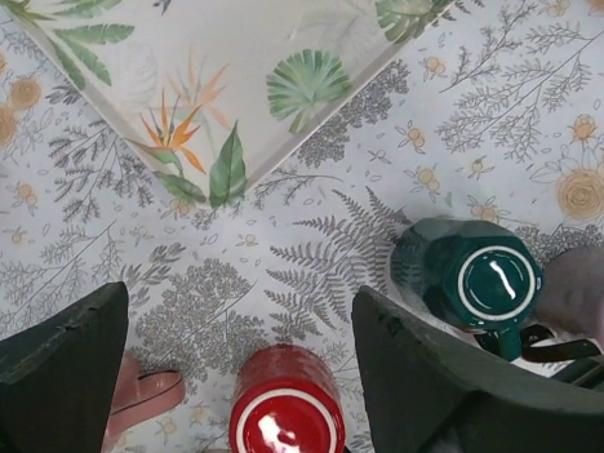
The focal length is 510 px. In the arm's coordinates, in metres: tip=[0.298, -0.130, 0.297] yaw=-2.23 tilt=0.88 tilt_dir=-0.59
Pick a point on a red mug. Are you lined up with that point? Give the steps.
Red mug: at (288, 447)
Going straight down, the gripper lands at: (266, 257)
Error right in the picture ~ 0.019 m
Error up in the picture ~ -0.129 m
Picture right, in the arm's axes = (cos(yaw), sin(yaw)) = (cos(-2.23), sin(-2.23)) = (-0.612, -0.790)
Picture up, in the arm's axes = (-sin(yaw), cos(yaw)) = (0.790, -0.612)
Move = error right * picture right + error up * picture up = 0.019 * (-0.612, -0.790) + (-0.129) * (0.790, -0.612) = (-0.114, 0.064) m
New position = tip + move = (0.298, -0.130) + (-0.114, 0.064) = (0.184, -0.066) m
Length of the move = sqrt((-0.114)**2 + 0.064**2) = 0.131 m
Lined up (within 0.02 m)? 0.131 >= 0.02, so no
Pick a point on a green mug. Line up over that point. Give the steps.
Green mug: at (478, 279)
Going straight down, the gripper lands at: (266, 257)
Error right in the picture ~ 0.135 m
Error up in the picture ~ -0.007 m
Picture right, in the arm's axes = (cos(yaw), sin(yaw)) = (cos(-2.23), sin(-2.23)) = (-0.612, -0.790)
Picture up, in the arm's axes = (-sin(yaw), cos(yaw)) = (0.790, -0.612)
Move = error right * picture right + error up * picture up = 0.135 * (-0.612, -0.790) + (-0.007) * (0.790, -0.612) = (-0.088, -0.102) m
New position = tip + move = (0.298, -0.130) + (-0.088, -0.102) = (0.210, -0.232) m
Length of the move = sqrt((-0.088)**2 + (-0.102)**2) = 0.135 m
Lined up before moving (within 0.02 m)? 0.135 >= 0.02, so no
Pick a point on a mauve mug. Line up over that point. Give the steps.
Mauve mug: at (598, 292)
Going straight down, the gripper lands at: (266, 257)
Error right in the picture ~ 0.229 m
Error up in the picture ~ -0.017 m
Picture right, in the arm's axes = (cos(yaw), sin(yaw)) = (cos(-2.23), sin(-2.23)) = (-0.612, -0.790)
Picture up, in the arm's axes = (-sin(yaw), cos(yaw)) = (0.790, -0.612)
Move = error right * picture right + error up * picture up = 0.229 * (-0.612, -0.790) + (-0.017) * (0.790, -0.612) = (-0.154, -0.171) m
New position = tip + move = (0.298, -0.130) + (-0.154, -0.171) = (0.144, -0.301) m
Length of the move = sqrt((-0.154)**2 + (-0.171)**2) = 0.230 m
Lined up before moving (within 0.02 m)? 0.230 >= 0.02, so no
